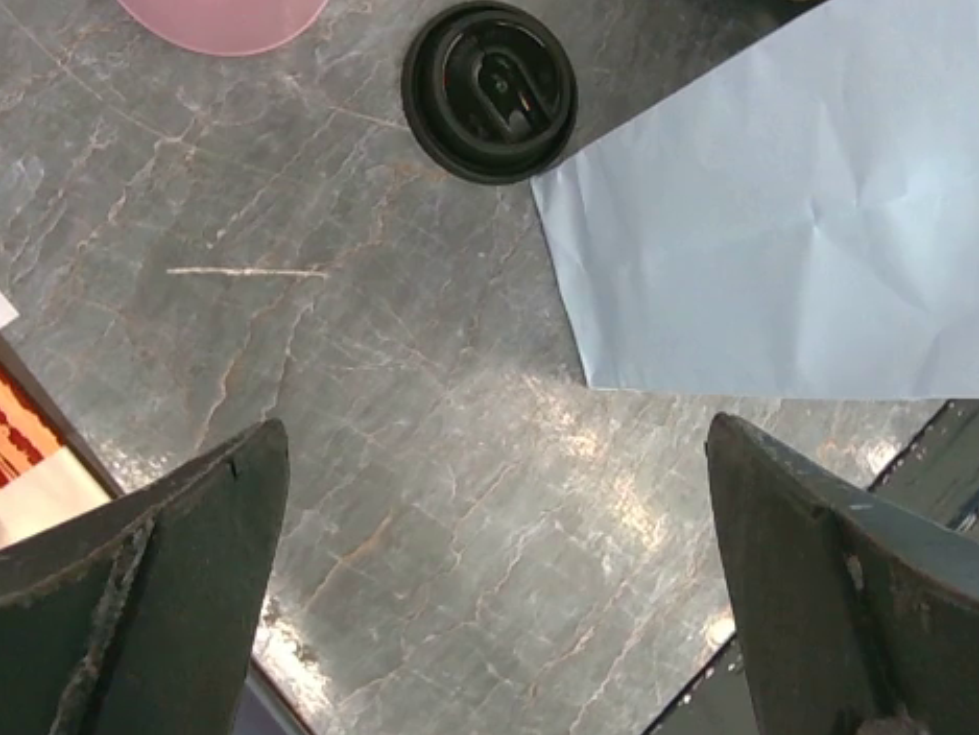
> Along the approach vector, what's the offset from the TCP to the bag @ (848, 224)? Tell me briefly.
I'd say 87 mm.
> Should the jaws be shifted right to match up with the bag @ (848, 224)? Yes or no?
yes
